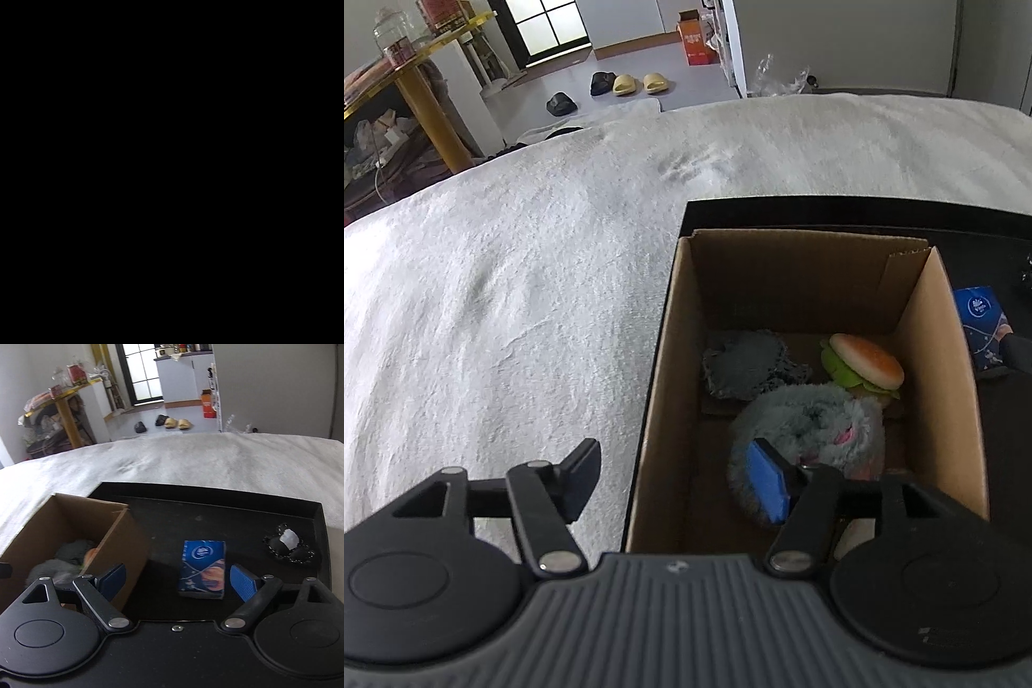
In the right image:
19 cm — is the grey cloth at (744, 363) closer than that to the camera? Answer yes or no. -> no
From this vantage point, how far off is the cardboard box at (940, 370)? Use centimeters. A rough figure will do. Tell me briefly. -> The depth is 18 cm.
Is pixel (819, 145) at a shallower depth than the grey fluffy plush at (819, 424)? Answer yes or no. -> no
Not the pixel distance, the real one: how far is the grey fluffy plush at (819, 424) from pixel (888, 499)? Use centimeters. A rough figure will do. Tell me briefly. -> ~11 cm
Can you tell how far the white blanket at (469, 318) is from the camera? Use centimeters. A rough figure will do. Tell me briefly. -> Roughly 38 cm.
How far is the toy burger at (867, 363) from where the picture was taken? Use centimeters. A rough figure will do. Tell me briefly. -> It's roughly 21 cm from the lens.
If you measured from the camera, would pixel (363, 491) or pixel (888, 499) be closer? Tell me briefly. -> Pixel (888, 499), it seems.
